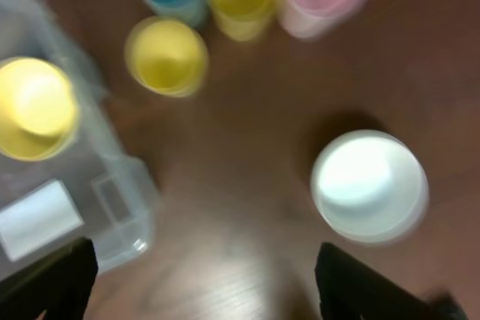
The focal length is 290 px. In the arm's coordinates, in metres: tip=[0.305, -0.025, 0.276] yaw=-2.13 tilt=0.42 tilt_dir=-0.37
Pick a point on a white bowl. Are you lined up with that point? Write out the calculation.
White bowl: at (369, 181)
Where the gripper would land: (221, 181)
Gap right in the picture ≈ 0.187 m
Gap up in the picture ≈ 0.001 m
Picture right, in the arm's axes = (cos(yaw), sin(yaw)) = (cos(-2.13), sin(-2.13)) = (-0.531, -0.848)
Picture up, in the arm's axes = (-sin(yaw), cos(yaw)) = (0.848, -0.531)
Move = gap right * picture right + gap up * picture up = 0.187 * (-0.531, -0.848) + 0.001 * (0.848, -0.531) = (-0.098, -0.159) m
Goal = tip + move = (0.305, -0.025) + (-0.098, -0.159) = (0.207, -0.184) m
Length of the move = sqrt((-0.098)^2 + (-0.159)^2) = 0.187 m
Lined up (within 0.02 m)? 0.187 >= 0.02, so no
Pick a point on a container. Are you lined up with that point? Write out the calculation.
Container: at (7, 207)
Where the gripper would land: (221, 181)
Gap right in the picture ≈ -0.304 m
Gap up in the picture ≈ -0.040 m
Picture right, in the arm's axes = (cos(yaw), sin(yaw)) = (cos(-2.13), sin(-2.13)) = (-0.531, -0.848)
Picture up, in the arm's axes = (-sin(yaw), cos(yaw)) = (0.848, -0.531)
Move = gap right * picture right + gap up * picture up = -0.304 * (-0.531, -0.848) + (-0.040) * (0.848, -0.531) = (0.128, 0.279) m
Goal = tip + move = (0.305, -0.025) + (0.128, 0.279) = (0.433, 0.254) m
Length of the move = sqrt(0.128^2 + 0.279^2) = 0.307 m
Lined up (within 0.02 m)? 0.307 >= 0.02, so no
